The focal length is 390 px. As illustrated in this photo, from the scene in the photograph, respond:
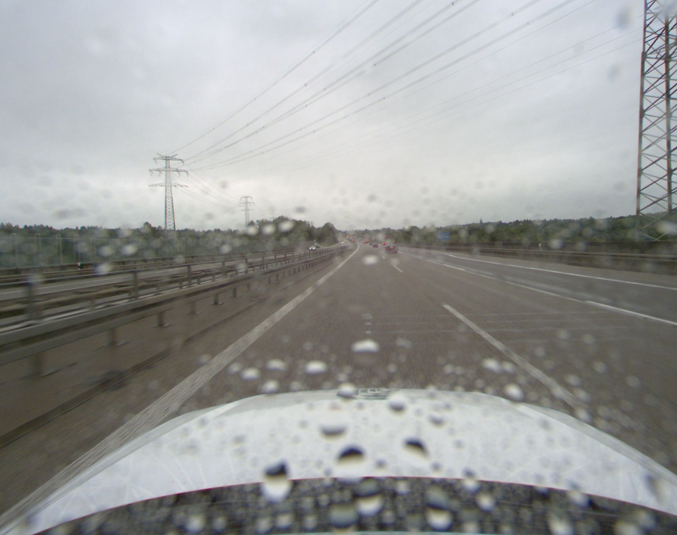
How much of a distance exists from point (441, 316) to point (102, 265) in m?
38.8

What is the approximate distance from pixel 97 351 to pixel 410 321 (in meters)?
5.16

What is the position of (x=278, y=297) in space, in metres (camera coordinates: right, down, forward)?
(-1.72, 0.86, 11.50)

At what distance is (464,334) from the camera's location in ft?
20.6

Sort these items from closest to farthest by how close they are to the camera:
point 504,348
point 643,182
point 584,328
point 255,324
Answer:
point 504,348 < point 584,328 < point 255,324 < point 643,182

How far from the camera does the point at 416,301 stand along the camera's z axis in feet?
33.1

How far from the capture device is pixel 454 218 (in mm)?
75262

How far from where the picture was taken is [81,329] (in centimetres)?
498

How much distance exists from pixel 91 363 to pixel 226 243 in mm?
68392

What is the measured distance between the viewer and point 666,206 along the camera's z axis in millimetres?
48819

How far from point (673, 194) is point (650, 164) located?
23.2 feet

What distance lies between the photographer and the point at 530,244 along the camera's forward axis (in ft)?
116

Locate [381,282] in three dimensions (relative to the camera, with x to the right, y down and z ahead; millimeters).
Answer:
(1799, 580, 15736)

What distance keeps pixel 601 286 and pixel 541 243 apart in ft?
65.6

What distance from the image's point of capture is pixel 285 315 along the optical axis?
8772 millimetres

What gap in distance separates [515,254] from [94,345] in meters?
38.4

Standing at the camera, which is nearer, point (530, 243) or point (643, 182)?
point (530, 243)

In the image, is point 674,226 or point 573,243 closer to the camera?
point 573,243

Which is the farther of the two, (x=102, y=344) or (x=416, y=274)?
(x=416, y=274)

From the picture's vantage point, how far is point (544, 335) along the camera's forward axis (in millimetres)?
6234

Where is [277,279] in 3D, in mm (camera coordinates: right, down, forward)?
(-2544, 482, 16761)

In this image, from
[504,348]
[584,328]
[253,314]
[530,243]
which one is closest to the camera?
[504,348]

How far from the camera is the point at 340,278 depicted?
18.3 metres
